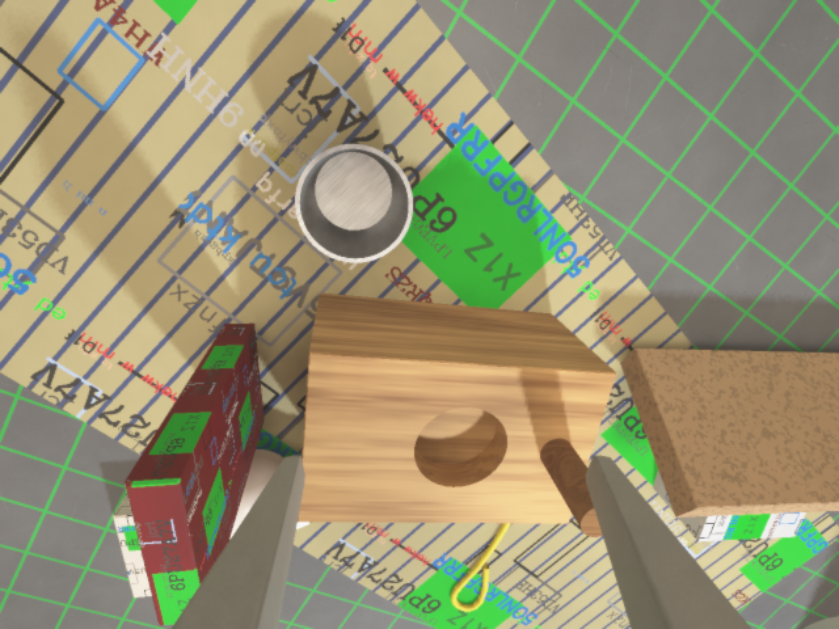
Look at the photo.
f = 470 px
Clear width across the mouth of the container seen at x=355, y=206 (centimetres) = 4.1
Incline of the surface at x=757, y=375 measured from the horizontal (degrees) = 57
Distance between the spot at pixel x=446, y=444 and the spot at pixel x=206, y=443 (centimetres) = 10.3
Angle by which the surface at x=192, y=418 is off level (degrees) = 90
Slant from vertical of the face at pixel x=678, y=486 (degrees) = 0
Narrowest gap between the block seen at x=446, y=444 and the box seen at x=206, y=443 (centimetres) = 2.4
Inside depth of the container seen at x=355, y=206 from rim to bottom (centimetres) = 4.2
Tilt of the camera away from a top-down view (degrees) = 23
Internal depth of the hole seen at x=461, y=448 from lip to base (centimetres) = 1.5
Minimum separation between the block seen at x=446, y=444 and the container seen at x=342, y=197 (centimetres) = 2.9
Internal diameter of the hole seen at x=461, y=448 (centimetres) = 4.0
